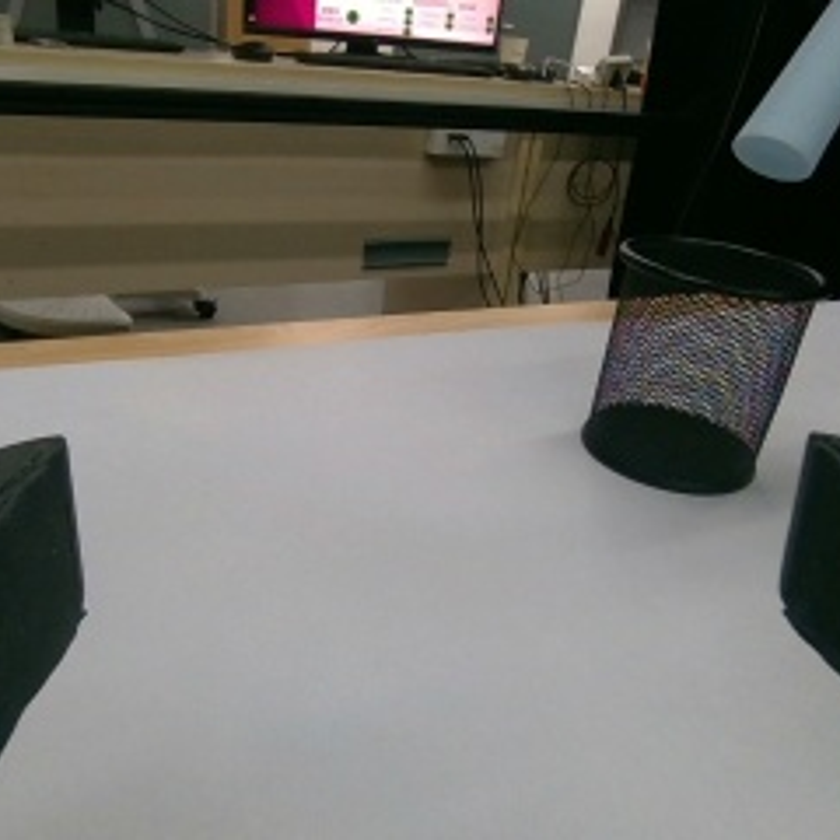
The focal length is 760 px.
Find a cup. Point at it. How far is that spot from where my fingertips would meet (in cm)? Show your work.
Where the fingertips would meet: pixel (412, 470), depth ≈ 11.4 cm
Cup: pixel (719, 299), depth ≈ 31.1 cm
Forward = object depth - fingertip depth = 31.1 - 11.4 = 19.7 cm
Right of the fingertips ≈ 14.3 cm
Down from the fingertips ≈ -5.7 cm
Straight-line distance = √(forward² + right² + down²) = √(19.7² + 14.3² + (-5.7)²) = 25.0 cm
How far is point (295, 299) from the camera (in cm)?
208.9
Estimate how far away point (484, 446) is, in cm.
37.4
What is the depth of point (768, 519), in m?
0.330
